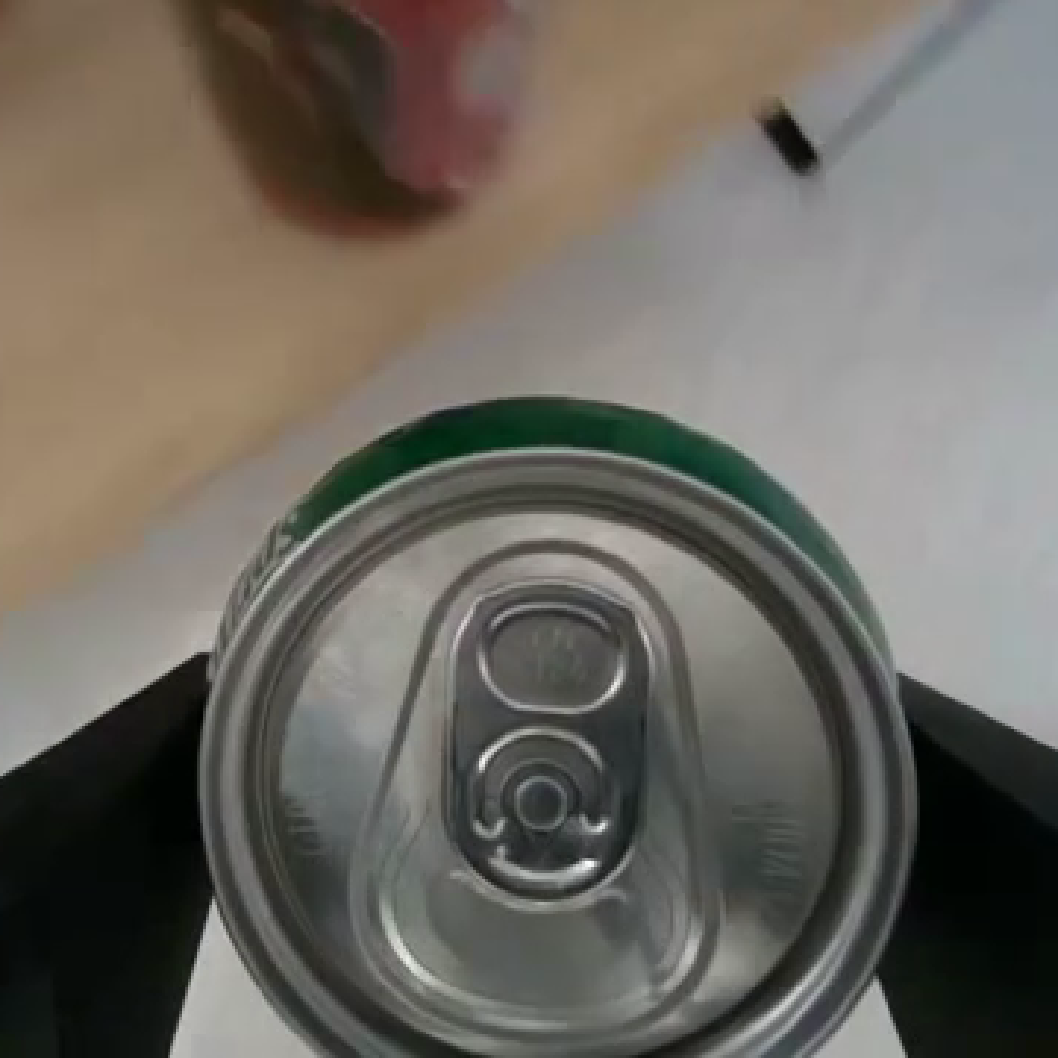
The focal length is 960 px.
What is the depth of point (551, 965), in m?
0.08
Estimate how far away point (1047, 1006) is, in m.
0.07
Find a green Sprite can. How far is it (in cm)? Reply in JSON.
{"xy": [559, 777], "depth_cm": 8.1}
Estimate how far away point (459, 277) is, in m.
0.20
